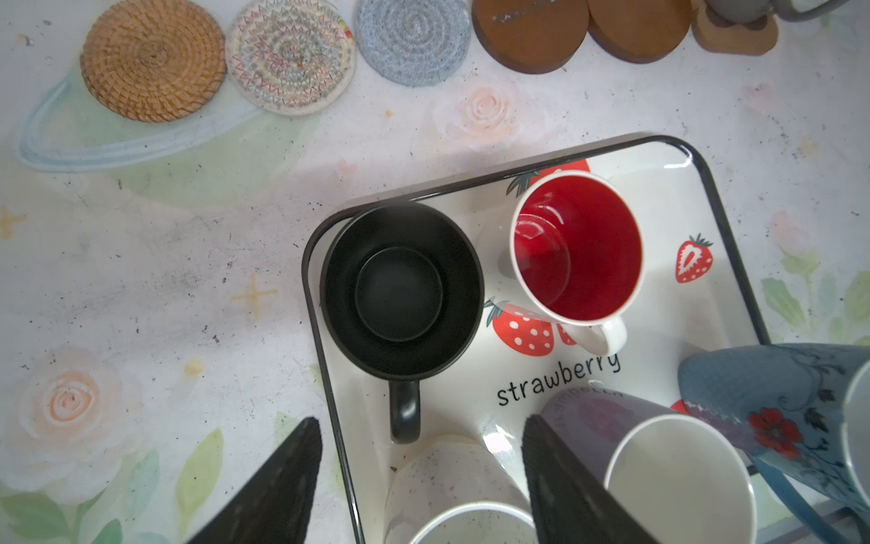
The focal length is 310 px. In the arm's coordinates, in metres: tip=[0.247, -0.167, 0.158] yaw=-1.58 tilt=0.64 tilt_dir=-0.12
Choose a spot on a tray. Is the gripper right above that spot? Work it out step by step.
Tray: at (682, 162)
Going straight down, the gripper lands at: (410, 390)
Error right in the picture ≈ 0.247 m
Error up in the picture ≈ 0.162 m
Picture right, in the arm's axes = (cos(yaw), sin(yaw)) = (cos(-1.58), sin(-1.58)) = (-0.009, -1.000)
Picture up, in the arm's axes = (-sin(yaw), cos(yaw)) = (1.000, -0.009)
Move = error right × picture right + error up × picture up = 0.247 × (-0.009, -1.000) + 0.162 × (1.000, -0.009) = (0.160, -0.248) m
Goal = tip + move = (0.247, -0.167) + (0.160, -0.248) = (0.407, -0.415) m
Length of the move = √(0.160² + (-0.248)²) = 0.295 m
Lined up (within 0.02 m)? 0.295 ≥ 0.02, so no
